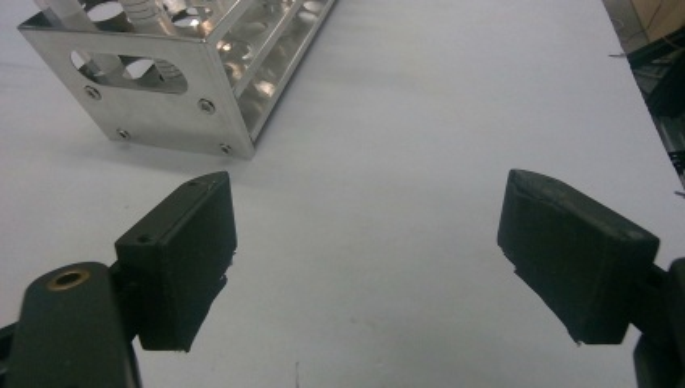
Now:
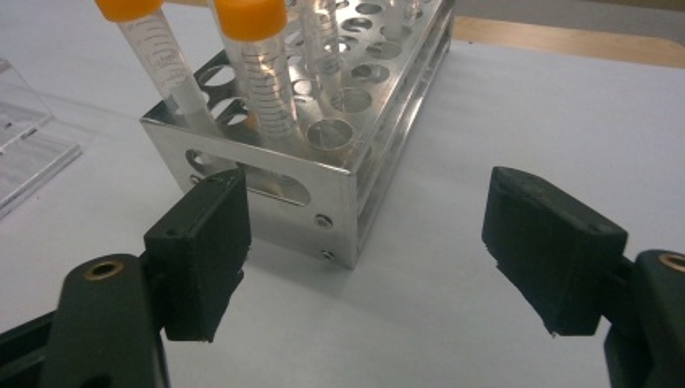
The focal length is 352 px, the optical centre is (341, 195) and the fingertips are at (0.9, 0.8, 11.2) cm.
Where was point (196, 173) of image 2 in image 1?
[90, 83]
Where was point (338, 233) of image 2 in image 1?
[222, 116]
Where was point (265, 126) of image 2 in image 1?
[132, 13]
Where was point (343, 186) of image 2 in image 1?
[204, 57]
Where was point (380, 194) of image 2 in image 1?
[274, 95]
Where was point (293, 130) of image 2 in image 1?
[160, 17]
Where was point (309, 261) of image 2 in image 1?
[210, 159]
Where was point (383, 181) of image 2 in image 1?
[275, 81]
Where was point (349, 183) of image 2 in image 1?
[208, 52]
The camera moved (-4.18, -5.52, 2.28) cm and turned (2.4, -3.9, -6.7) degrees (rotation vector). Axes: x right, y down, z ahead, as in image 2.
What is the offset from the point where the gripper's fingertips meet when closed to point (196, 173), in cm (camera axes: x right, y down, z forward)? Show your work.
Match in image 1: (90, 83)
Lens distortion: small
Corrected for the turn = (90, 83) rotated by (-2.4, 3.9, 6.7) degrees = (140, 78)
Parallax in y = 78 - 173 = -95 px
Pixels from centre = 78 - 195 = -117 px
Depth = (focal length · move down - pixels from centre · move ahead) / parallax = (352 · (-5.52) - (-117) · 2.28) / (-95) = (-1943.04 - (-266.76)) / (-95) = -1676.28 / (-95) = 17.6 cm
Right of the camera = (x - centre x) · depth / focal length = (196 - 341) · 17.6 / 352 = -7.2 cm
Down from the camera = (y - centre y) · depth / focal length = (173 - 195) · 17.6 / 352 = -1.1 cm
Offset = (right, down, depth) - fingertips = (-7.2, -1.1, 17.6) - (0.9, 0.8, 11.2) = (-8.1, -1.9, 6.4) cm
Between the fingers? no
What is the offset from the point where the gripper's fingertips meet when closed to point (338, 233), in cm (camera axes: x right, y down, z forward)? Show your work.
Match in image 1: (222, 116)
Lens distortion: small
Corrected for the turn = (222, 116) rotated by (-2.4, 3.9, 6.7) degrees = (258, 121)
Parallax in y = 121 - 233 = -112 px
Pixels from centre = 121 - 195 = -74 px
Depth = (focal length · move down - pixels from centre · move ahead) / parallax = (352 · (-5.52) - (-74) · 2.28) / (-112) = (-1943.04 - (-168.72)) / (-112) = -1774.32 / (-112) = 15.8 cm
Right of the camera = (x - centre x) · depth / focal length = (338 - 341) · 15.8 / 352 = -0.1 cm
Down from the camera = (y - centre y) · depth / focal length = (233 - 195) · 15.8 / 352 = 1.7 cm
Offset = (right, down, depth) - fingertips = (-0.1, 1.7, 15.8) - (0.9, 0.8, 11.2) = (-1.0, 0.9, 4.6) cm
Between the fingers? no
